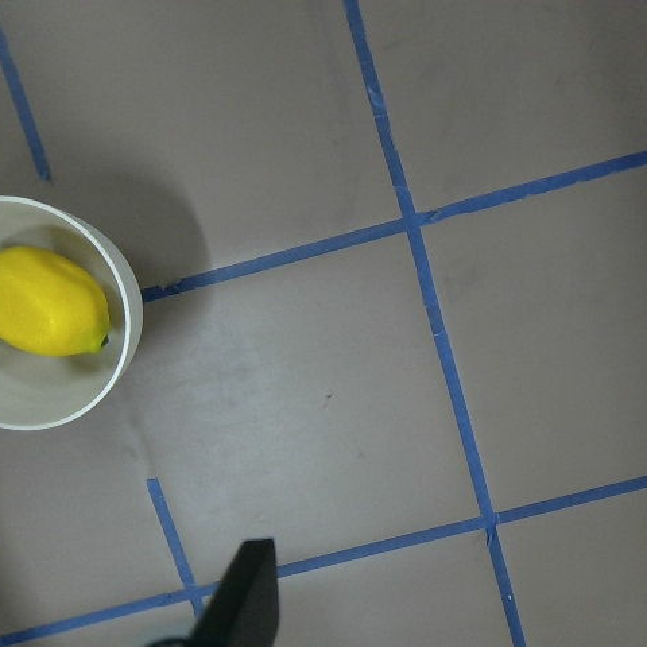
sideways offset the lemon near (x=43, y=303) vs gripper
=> To line the gripper up with the lemon near (x=43, y=303), it needs to move 256 mm to the left.
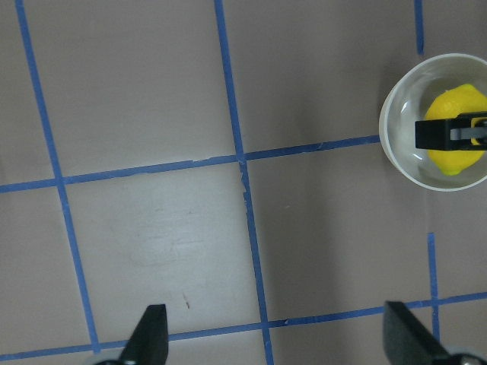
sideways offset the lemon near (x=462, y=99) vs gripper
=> To line the gripper up with the lemon near (x=462, y=99), it needs to move 228 mm to the right.
